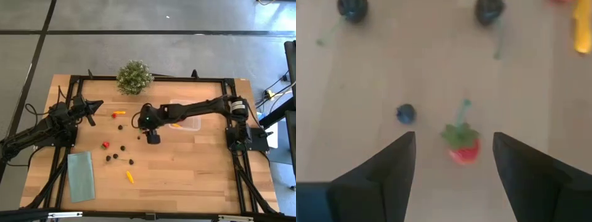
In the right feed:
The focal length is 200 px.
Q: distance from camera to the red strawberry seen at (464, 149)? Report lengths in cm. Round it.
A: The red strawberry seen at (464, 149) sits about 15 centimetres away.
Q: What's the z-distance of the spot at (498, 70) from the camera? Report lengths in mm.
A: Maybe 181 millimetres.
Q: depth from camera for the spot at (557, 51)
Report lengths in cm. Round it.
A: Its depth is about 19 centimetres.
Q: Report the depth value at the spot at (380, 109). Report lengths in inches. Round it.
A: Around 6 inches.
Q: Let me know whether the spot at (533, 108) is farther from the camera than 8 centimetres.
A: Yes
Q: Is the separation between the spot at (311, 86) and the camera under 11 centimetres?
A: No
